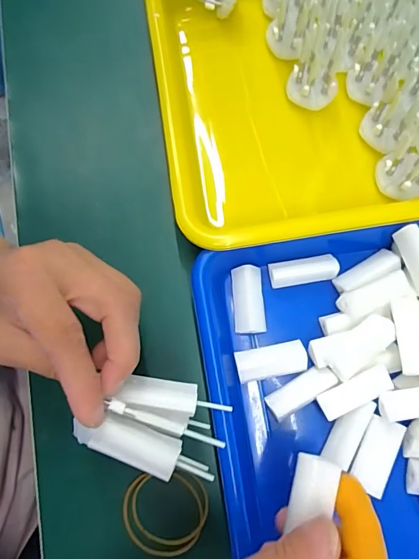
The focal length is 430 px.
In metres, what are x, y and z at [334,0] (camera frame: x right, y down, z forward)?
(0.090, -0.202, 0.309)

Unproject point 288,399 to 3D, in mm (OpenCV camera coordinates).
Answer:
(50, 76, 270)

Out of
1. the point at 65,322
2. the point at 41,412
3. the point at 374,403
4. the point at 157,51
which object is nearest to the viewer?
the point at 65,322

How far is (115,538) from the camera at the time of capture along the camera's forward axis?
0.271 m

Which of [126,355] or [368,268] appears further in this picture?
[368,268]

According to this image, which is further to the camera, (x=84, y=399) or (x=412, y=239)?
(x=412, y=239)

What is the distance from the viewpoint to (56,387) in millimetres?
295

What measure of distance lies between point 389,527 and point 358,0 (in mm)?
362

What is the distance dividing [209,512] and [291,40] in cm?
34.8

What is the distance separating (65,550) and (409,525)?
21.6cm

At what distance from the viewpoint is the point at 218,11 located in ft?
1.140

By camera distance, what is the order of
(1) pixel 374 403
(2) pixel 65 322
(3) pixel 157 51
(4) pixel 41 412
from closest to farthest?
1. (2) pixel 65 322
2. (1) pixel 374 403
3. (4) pixel 41 412
4. (3) pixel 157 51

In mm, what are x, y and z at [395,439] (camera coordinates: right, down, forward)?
(113, 97, 259)

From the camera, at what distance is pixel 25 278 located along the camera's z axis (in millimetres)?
202

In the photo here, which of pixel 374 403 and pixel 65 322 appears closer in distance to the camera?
pixel 65 322

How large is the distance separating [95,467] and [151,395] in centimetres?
10.5

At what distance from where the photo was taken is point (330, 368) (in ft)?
0.886

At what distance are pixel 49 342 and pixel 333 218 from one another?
0.190 meters

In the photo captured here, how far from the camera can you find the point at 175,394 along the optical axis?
22.3 centimetres

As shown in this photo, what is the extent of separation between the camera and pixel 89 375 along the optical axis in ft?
0.659

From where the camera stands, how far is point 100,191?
35.3 cm

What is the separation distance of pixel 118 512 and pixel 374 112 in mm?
330

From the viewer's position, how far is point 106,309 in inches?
8.05
